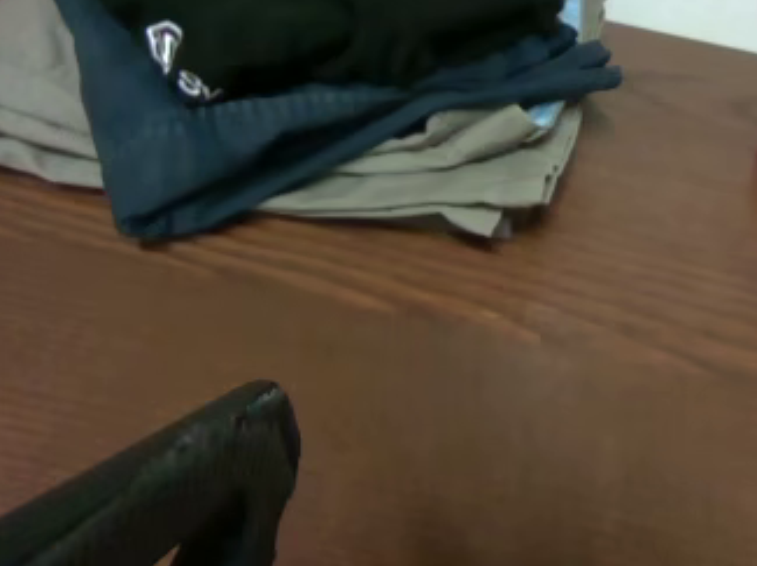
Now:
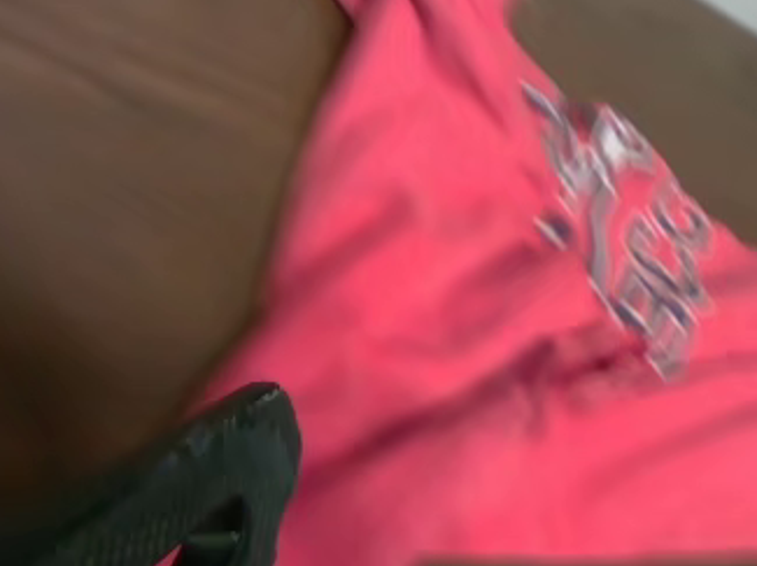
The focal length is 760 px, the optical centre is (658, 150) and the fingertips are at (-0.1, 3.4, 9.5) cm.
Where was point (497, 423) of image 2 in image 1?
out of view
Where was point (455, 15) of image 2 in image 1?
out of view
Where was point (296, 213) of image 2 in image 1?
out of view
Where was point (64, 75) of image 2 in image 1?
[677, 363]
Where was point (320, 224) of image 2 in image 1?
out of view
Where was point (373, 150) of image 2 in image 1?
out of view
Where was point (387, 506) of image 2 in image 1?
out of view
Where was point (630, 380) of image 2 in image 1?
out of view
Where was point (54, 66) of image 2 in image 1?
[671, 356]
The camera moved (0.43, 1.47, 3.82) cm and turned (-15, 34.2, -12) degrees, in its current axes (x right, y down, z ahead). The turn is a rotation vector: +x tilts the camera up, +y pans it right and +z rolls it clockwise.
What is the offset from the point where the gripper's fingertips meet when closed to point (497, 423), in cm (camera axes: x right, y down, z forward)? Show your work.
Same point in image 1: out of view, so can't triangulate
Estimated depth ≈ 24.3 cm
Right of the camera = (x - centre x) * depth / focal length = (497 - 658) * 24.3 / 760 = -5.1 cm
Down from the camera = (y - centre y) * depth / focal length = (423 - 150) * 24.3 / 760 = 8.7 cm
Offset = (right, down, depth) - fingertips = (-5.1, 8.7, 24.3) - (-0.1, 3.4, 9.5) = (-5.0, 5.3, 14.8) cm
Between the fingers? no
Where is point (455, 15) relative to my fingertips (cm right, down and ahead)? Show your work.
Same point in image 1: out of view, so can't triangulate
Estimated depth ≈ 32.6 cm
Right of the camera = (x - centre x) * depth / focal length = (455 - 658) * 32.6 / 760 = -8.7 cm
Down from the camera = (y - centre y) * depth / focal length = (15 - 150) * 32.6 / 760 = -5.8 cm
Offset = (right, down, depth) - fingertips = (-8.7, -5.8, 32.6) - (-0.1, 3.4, 9.5) = (-8.6, -9.2, 23.1) cm
Between the fingers? no
